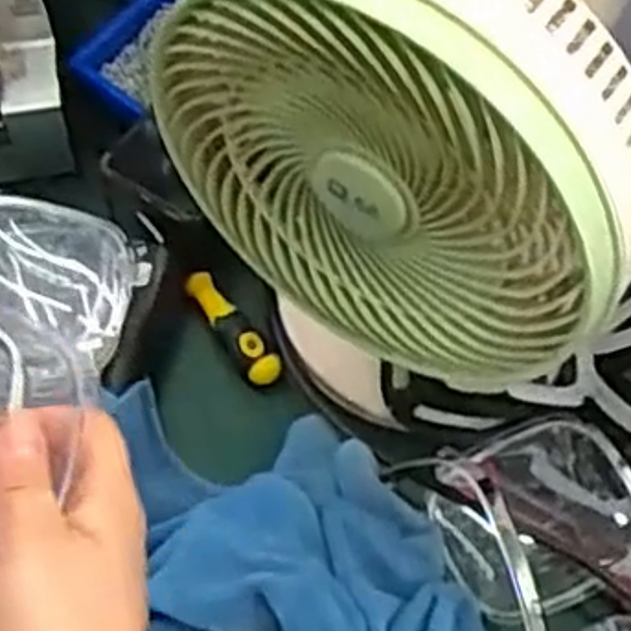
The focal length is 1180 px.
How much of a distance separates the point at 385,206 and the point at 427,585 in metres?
0.216

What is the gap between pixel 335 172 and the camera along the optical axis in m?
0.515

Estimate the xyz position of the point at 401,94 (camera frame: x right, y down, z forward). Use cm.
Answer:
(3.3, -8.4, 45.6)

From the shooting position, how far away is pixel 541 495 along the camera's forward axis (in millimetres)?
687

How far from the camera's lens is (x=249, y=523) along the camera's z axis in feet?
2.100

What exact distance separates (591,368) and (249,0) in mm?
328

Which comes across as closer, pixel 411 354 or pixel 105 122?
pixel 411 354

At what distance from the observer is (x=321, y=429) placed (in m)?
0.701

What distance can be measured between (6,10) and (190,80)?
279 mm

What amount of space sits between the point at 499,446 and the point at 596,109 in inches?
10.99

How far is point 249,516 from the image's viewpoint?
64.5 cm

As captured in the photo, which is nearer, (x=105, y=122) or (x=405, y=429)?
(x=405, y=429)

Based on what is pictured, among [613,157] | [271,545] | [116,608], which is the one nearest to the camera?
[116,608]

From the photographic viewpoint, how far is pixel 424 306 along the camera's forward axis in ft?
1.839

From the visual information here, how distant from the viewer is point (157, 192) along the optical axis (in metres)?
0.752

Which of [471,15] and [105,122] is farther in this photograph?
[105,122]

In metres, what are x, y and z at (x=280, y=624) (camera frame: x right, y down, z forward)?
(-0.018, 0.154, 0.592)

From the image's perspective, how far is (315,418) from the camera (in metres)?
0.703

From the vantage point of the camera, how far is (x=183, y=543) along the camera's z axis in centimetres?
62.8

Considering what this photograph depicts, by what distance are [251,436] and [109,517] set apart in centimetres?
38.8

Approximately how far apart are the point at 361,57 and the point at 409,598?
0.302m

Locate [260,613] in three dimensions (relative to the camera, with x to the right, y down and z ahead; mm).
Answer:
(-28, 150, 598)

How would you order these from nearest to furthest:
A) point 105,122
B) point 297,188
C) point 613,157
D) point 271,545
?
point 613,157 → point 297,188 → point 271,545 → point 105,122
